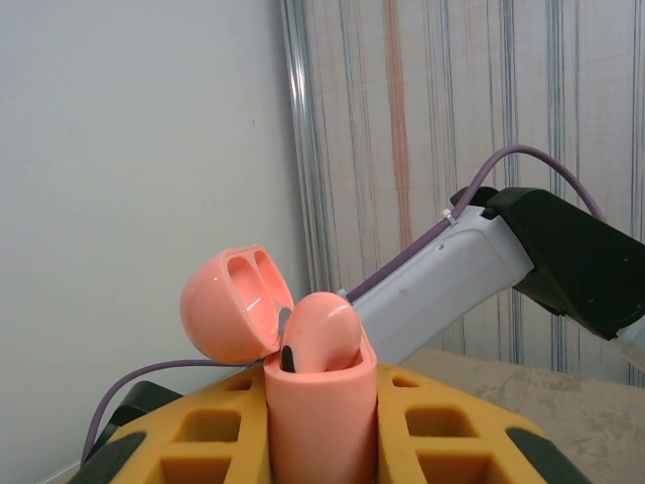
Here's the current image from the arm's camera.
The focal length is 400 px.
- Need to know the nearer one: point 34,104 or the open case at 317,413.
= open case at 317,413
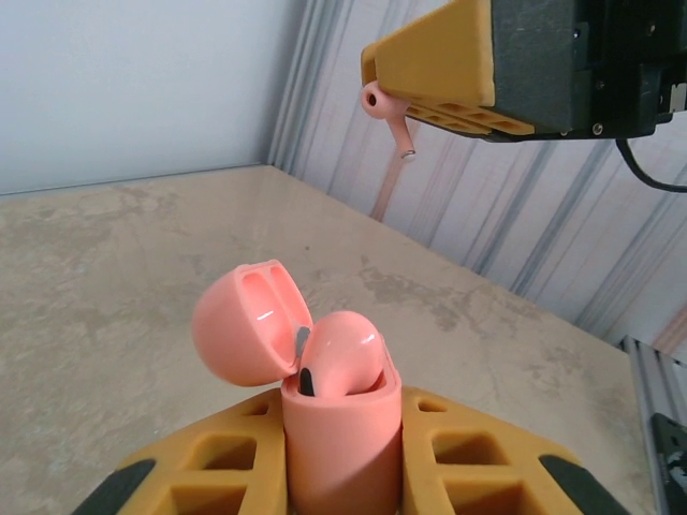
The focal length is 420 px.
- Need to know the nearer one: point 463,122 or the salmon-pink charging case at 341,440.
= salmon-pink charging case at 341,440
